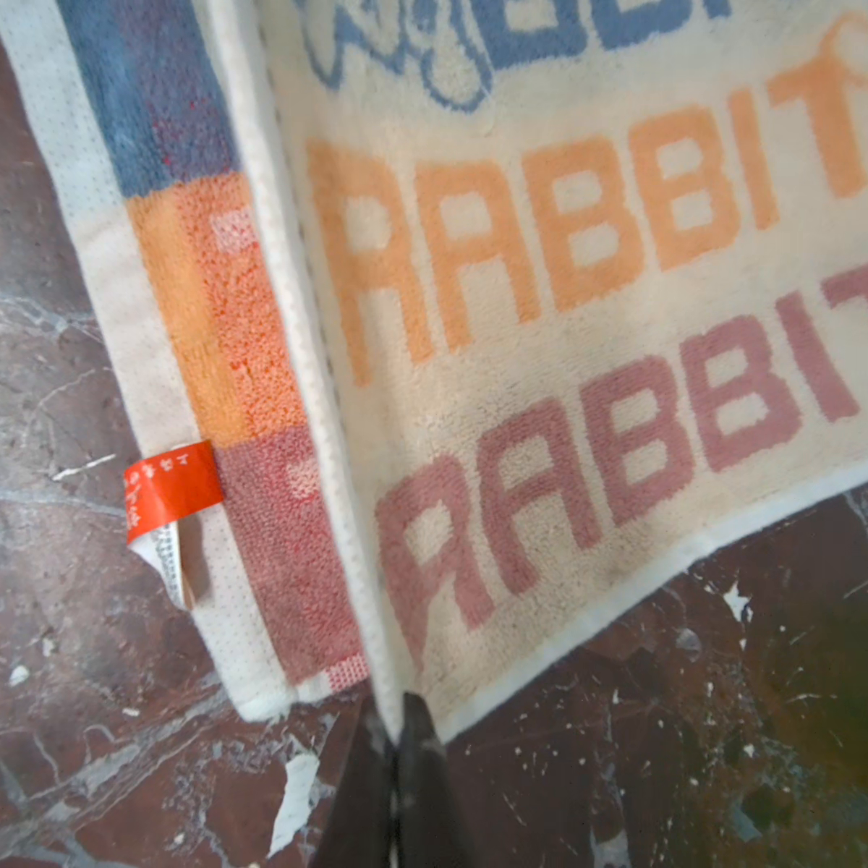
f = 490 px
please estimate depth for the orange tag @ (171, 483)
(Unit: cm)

11.7

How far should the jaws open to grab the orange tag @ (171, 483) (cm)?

1.5

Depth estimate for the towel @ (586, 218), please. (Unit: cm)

14.9

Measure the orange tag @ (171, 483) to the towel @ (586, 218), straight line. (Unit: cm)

13.7

